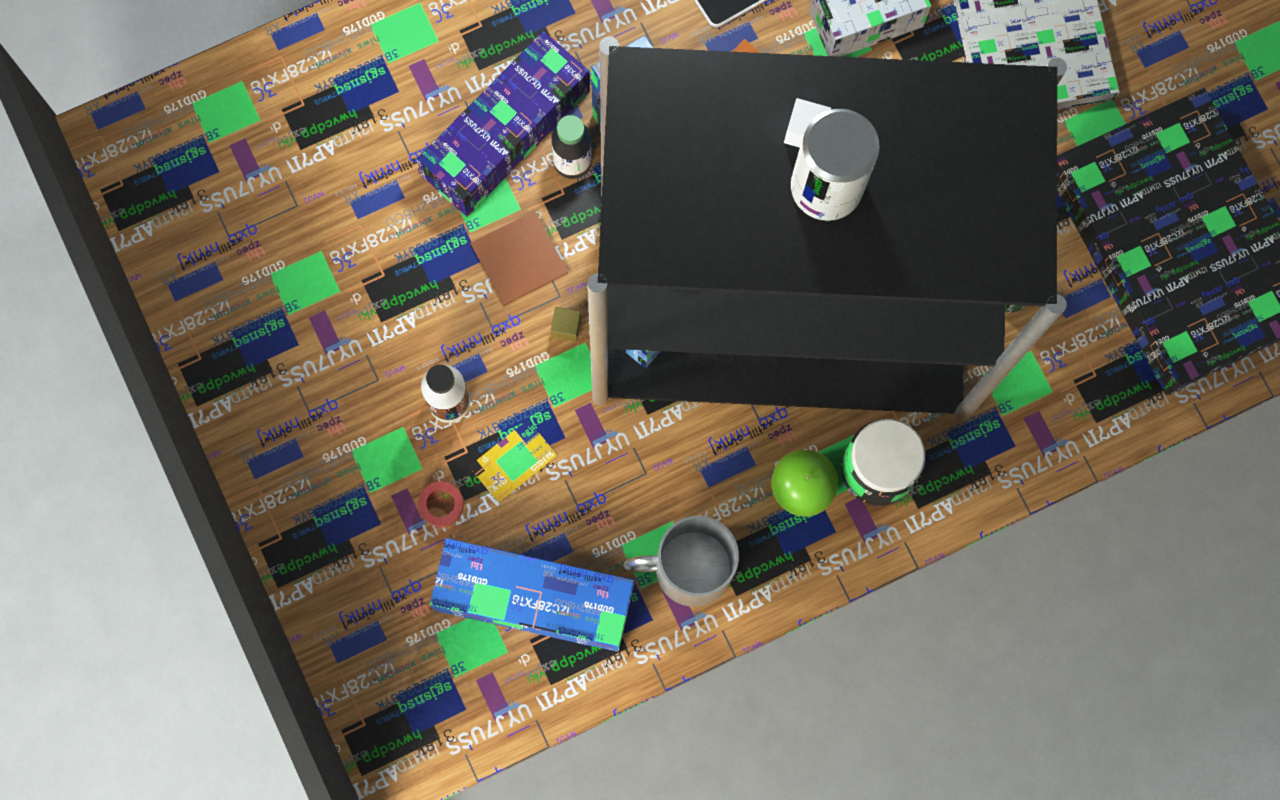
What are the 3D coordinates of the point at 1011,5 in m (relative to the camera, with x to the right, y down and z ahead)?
(0.440, -0.467, 2.427)

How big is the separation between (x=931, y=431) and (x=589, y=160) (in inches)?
19.82

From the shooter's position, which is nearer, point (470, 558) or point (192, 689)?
point (470, 558)

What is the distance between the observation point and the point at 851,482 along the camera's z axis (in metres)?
2.288

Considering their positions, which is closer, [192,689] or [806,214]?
[806,214]

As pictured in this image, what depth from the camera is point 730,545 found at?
2.246 metres

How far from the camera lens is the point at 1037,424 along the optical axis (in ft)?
7.720

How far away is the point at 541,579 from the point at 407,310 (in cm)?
36.5

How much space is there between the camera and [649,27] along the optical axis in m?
2.444

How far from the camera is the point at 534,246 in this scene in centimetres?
238.4

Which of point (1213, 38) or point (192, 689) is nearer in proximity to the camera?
point (1213, 38)

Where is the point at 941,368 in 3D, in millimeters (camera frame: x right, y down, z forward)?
(346, -36, 2354)

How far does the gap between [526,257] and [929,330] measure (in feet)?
1.702

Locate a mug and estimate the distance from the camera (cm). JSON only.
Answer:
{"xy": [692, 561], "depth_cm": 231.2}

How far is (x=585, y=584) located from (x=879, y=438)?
0.360 metres

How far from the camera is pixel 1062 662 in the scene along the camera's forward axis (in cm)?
292.5

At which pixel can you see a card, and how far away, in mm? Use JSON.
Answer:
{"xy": [513, 461], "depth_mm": 2335}

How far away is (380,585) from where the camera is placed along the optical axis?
230.5 cm

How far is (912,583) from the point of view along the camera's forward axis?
2.944 m
